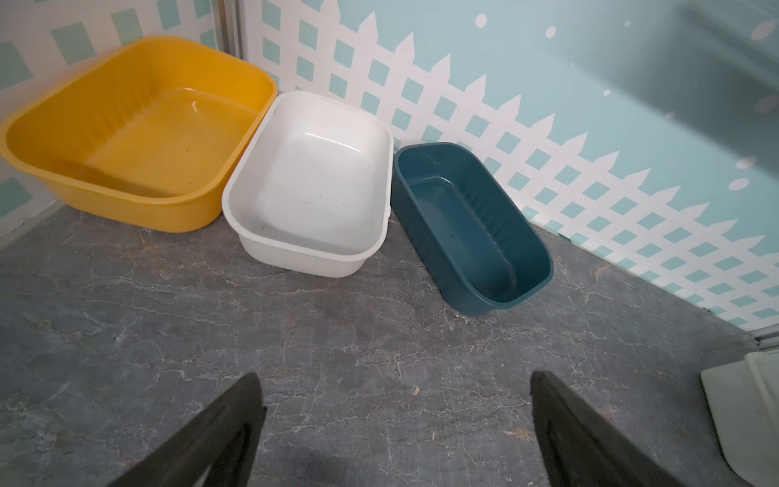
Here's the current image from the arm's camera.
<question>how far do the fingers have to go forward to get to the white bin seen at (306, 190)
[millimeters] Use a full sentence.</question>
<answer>In the gripper's forward direction, the gap from the tips to the white bin seen at (306, 190) measures 297 mm.</answer>
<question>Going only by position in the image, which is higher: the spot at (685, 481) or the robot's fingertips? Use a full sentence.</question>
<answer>The robot's fingertips are higher in the image.</answer>
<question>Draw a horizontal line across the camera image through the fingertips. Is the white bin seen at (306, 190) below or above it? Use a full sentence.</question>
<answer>The white bin seen at (306, 190) appears above the fingertips in the camera image.</answer>
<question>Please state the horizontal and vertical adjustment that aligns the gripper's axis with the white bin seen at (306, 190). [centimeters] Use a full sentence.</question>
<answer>Aligning the claw with the white bin seen at (306, 190) in the end effector's frame takes 11.8 cm left and 2.7 cm down.</answer>
